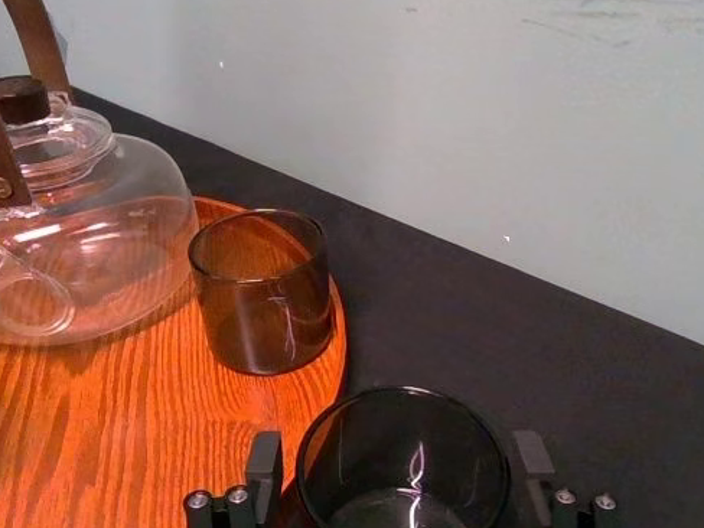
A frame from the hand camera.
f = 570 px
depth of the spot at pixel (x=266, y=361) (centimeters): 27.2
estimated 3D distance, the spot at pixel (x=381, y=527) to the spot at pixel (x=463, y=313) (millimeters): 140
